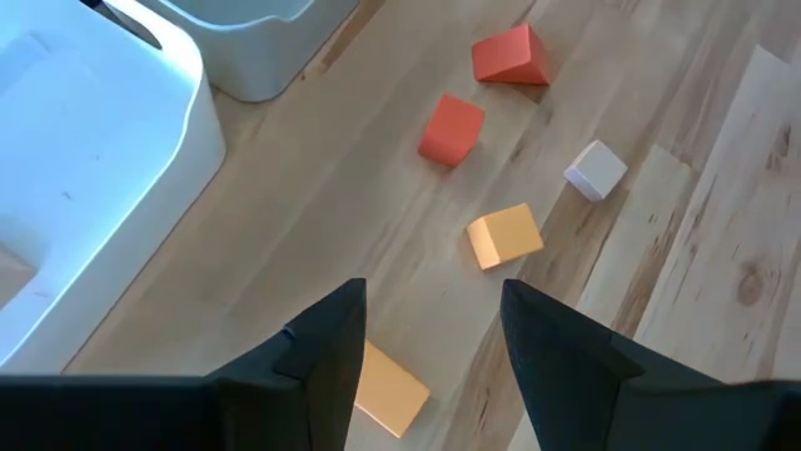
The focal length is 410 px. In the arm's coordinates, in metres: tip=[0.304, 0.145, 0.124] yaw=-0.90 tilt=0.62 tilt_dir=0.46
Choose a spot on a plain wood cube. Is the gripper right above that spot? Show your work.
Plain wood cube: at (391, 393)
Where the gripper would land: (386, 320)
Error right in the image ≈ 0.002 m
Error up in the image ≈ -0.040 m
Image right, in the arm's axes = (cos(yaw), sin(yaw)) = (cos(-0.90), sin(-0.90)) = (0.622, -0.783)
Image up, in the arm's axes = (-sin(yaw), cos(yaw)) = (0.783, 0.622)
Move = error right · image right + error up · image up = 0.002 · (0.622, -0.783) + (-0.040) · (0.783, 0.622) = (-0.030, -0.026) m
New position = tip + move = (0.304, 0.145) + (-0.030, -0.026) = (0.274, 0.119) m
Length of the move = √((-0.030)² + (-0.026)²) = 0.040 m
Lined up (within 0.02 m)? 0.040 ≥ 0.02, so no
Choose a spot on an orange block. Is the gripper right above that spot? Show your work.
Orange block: at (510, 57)
Where the gripper would land: (386, 320)
Error right in the image ≈ 0.080 m
Error up in the image ≈ 0.175 m
Image right, in the arm's axes = (cos(yaw), sin(yaw)) = (cos(-0.90), sin(-0.90)) = (0.622, -0.783)
Image up, in the arm's axes = (-sin(yaw), cos(yaw)) = (0.783, 0.622)
Move = error right · image right + error up · image up = 0.080 · (0.622, -0.783) + 0.175 · (0.783, 0.622) = (0.187, 0.046) m
New position = tip + move = (0.304, 0.145) + (0.187, 0.046) = (0.491, 0.191) m
Length of the move = √(0.187² + 0.046²) = 0.193 m
Lined up (within 0.02 m)? 0.193 ≥ 0.02, so no
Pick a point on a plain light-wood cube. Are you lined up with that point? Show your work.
Plain light-wood cube: at (593, 174)
Where the gripper would land: (386, 320)
Error right in the image ≈ 0.138 m
Error up in the image ≈ 0.096 m
Image right, in the arm's axes = (cos(yaw), sin(yaw)) = (cos(-0.90), sin(-0.90)) = (0.622, -0.783)
Image up, in the arm's axes = (-sin(yaw), cos(yaw)) = (0.783, 0.622)
Move = error right · image right + error up · image up = 0.138 · (0.622, -0.783) + 0.096 · (0.783, 0.622) = (0.161, -0.048) m
New position = tip + move = (0.304, 0.145) + (0.161, -0.048) = (0.465, 0.097) m
Length of the move = √(0.161² + (-0.048)²) = 0.168 m
Lined up (within 0.02 m)? 0.168 ≥ 0.02, so no
